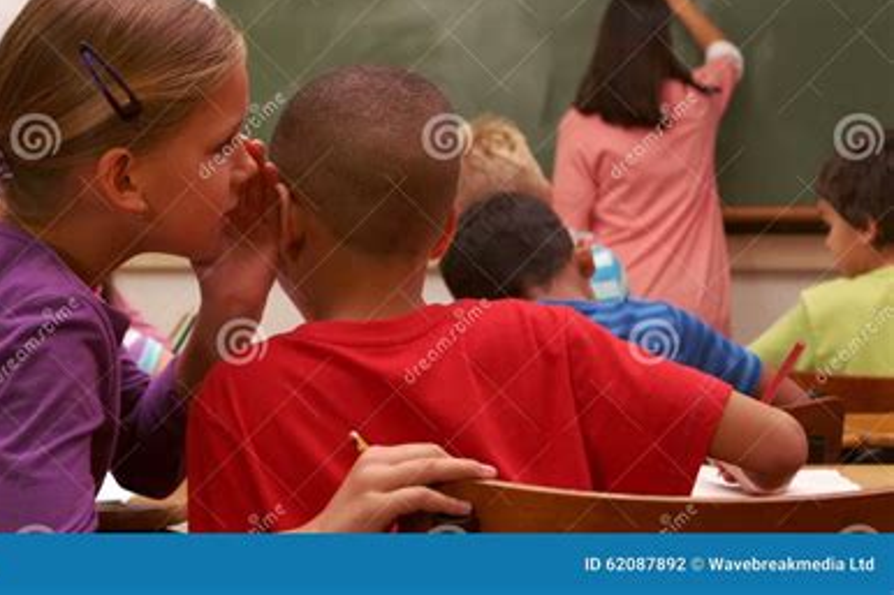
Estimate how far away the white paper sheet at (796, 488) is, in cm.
179.1
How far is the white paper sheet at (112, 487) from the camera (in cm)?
187.7
